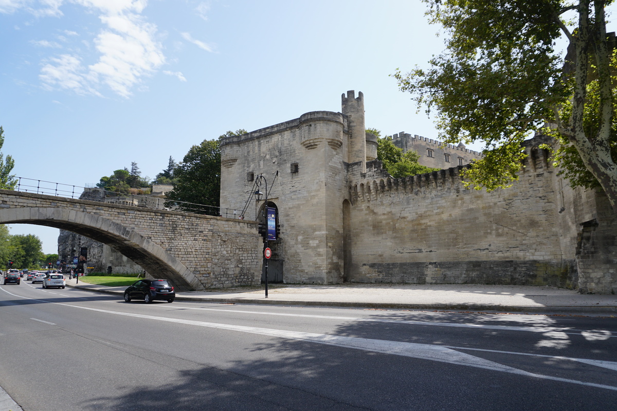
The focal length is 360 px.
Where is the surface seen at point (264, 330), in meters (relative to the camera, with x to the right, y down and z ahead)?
(-0.94, 2.63, 7.59)

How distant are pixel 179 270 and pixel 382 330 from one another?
56.0 ft

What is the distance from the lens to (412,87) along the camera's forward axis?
46.4 feet

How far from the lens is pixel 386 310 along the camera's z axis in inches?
438

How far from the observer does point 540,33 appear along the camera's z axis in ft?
39.9

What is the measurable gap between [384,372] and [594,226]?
13.7 m

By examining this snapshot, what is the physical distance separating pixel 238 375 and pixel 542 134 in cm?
2079

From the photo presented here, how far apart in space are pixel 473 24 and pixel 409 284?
634 inches

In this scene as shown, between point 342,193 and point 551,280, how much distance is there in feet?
48.6

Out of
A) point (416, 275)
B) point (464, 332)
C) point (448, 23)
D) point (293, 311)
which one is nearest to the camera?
point (464, 332)

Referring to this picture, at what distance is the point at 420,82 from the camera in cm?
1389

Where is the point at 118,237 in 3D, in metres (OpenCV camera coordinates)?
(-10.42, 1.73, 19.67)

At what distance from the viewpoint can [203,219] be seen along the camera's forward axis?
23125mm

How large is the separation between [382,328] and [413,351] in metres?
2.12

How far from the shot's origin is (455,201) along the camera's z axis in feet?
76.4

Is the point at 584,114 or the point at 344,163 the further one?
the point at 344,163

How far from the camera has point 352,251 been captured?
92.5ft

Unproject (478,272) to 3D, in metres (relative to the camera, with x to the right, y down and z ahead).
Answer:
(10.05, 3.94, 21.28)

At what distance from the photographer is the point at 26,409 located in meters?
3.86

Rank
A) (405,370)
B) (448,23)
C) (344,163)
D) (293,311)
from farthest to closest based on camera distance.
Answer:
(344,163), (448,23), (293,311), (405,370)

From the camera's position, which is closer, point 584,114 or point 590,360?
point 590,360

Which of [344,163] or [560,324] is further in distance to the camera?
[344,163]

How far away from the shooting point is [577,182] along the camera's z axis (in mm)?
13242
